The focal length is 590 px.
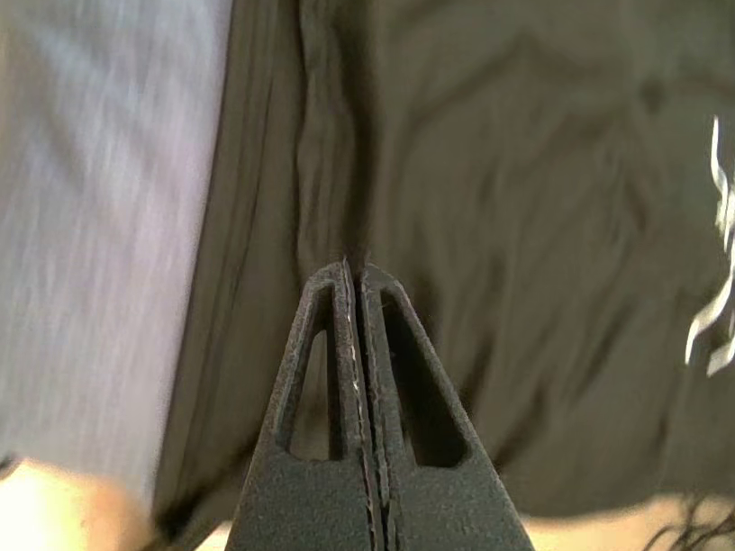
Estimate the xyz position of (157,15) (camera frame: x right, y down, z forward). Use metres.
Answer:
(-0.089, -0.109, 0.242)

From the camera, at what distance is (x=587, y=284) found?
1.133ft

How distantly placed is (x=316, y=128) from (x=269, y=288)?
0.238 ft

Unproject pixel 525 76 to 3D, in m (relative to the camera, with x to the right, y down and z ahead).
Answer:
(0.080, -0.103, 0.320)

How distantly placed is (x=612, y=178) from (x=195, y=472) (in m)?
0.28

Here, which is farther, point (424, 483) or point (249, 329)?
point (249, 329)

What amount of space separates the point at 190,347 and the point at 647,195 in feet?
0.92

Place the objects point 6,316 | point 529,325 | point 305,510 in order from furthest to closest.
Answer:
point 529,325, point 6,316, point 305,510

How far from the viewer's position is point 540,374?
33.2 centimetres

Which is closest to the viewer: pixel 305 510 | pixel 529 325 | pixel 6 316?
pixel 305 510

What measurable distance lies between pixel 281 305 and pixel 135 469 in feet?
0.34

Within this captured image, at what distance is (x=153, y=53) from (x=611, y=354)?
0.967 ft

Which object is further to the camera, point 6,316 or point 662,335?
point 662,335

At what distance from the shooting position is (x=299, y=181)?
0.836 ft

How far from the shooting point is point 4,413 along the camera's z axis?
0.24 meters

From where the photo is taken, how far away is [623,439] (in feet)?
1.25

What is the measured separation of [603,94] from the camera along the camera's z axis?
352 millimetres

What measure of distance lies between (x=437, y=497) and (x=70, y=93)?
0.766 ft

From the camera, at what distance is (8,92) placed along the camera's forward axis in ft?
0.82

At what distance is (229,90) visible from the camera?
0.24 m

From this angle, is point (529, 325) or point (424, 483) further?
point (529, 325)

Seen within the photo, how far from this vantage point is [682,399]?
0.40 m

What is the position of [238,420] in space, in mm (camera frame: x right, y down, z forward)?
(-60, 67, 264)
